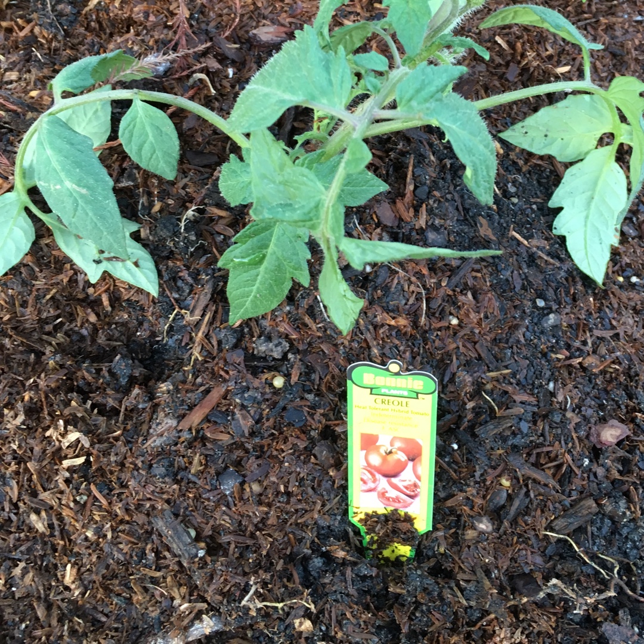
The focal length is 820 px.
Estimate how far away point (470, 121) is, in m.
0.36
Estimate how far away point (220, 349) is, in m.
0.50
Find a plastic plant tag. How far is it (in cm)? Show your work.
Pixel: (392, 447)
Endpoints: (389, 362), (393, 557)
Span in the image = √((393 - 389)² + (557 - 362)²) = 195 px
Real span ≈ 11.3 cm
Depth = focal length · real span / span in the image = 820 · 11.3 / 195 = 47.5 cm
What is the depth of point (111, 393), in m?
0.49
